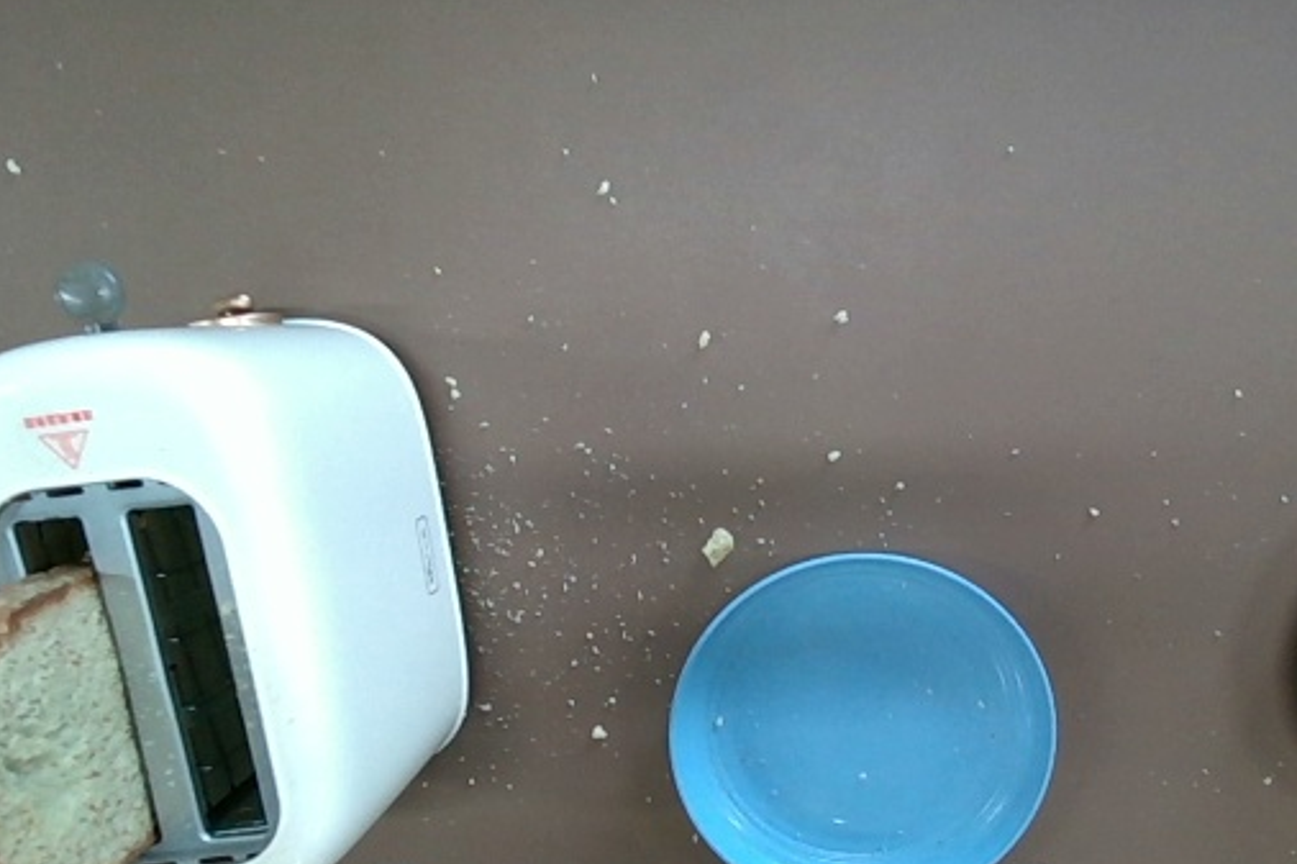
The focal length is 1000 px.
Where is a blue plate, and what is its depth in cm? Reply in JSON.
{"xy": [862, 708], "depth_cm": 52.5}
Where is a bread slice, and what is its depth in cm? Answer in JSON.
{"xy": [47, 790], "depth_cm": 33.0}
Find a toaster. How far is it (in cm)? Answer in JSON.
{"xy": [231, 462], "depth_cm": 34.5}
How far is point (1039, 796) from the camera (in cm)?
51.1
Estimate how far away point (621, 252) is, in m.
0.487
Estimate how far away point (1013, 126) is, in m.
0.474
